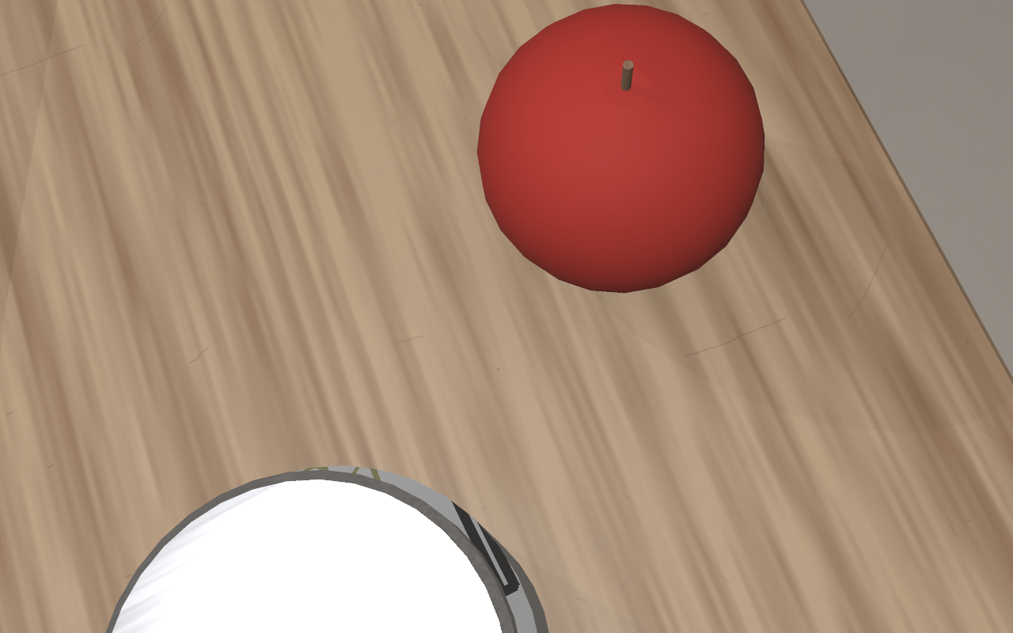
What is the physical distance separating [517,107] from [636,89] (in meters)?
0.031

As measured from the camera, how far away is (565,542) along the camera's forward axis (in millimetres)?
290

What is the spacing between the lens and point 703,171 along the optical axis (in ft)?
0.819

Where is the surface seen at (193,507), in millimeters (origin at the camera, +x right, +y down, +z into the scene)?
(-94, 57, 299)

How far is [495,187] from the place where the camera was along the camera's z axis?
268mm

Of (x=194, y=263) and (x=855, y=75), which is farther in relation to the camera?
(x=855, y=75)

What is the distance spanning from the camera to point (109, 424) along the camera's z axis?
308 mm

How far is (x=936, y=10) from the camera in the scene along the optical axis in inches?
48.54

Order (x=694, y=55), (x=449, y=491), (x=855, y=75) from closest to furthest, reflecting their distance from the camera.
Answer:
(x=694, y=55), (x=449, y=491), (x=855, y=75)

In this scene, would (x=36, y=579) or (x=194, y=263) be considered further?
(x=194, y=263)

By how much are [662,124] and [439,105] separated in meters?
0.107

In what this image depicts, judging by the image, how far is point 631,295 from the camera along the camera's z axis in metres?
0.310

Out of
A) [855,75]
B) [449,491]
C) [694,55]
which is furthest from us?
[855,75]

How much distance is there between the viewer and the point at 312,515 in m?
0.180

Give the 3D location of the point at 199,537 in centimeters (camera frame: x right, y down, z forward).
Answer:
(-5.5, 4.0, 18.0)

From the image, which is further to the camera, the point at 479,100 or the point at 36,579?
the point at 479,100

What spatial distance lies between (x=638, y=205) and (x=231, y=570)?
13.1 cm

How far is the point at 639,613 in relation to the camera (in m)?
0.283

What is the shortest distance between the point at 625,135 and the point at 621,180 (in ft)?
0.036

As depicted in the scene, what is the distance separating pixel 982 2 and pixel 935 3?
0.184 ft

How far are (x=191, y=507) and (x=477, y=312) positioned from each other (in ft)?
0.341

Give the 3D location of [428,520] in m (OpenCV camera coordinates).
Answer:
(-0.014, 0.036, 0.178)

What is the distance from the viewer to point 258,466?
0.302m
